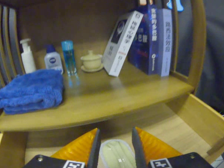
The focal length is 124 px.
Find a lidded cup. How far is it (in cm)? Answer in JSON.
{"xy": [91, 61], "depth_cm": 41.4}
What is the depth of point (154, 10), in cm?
30.4
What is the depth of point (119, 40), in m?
0.375
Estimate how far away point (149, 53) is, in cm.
37.1
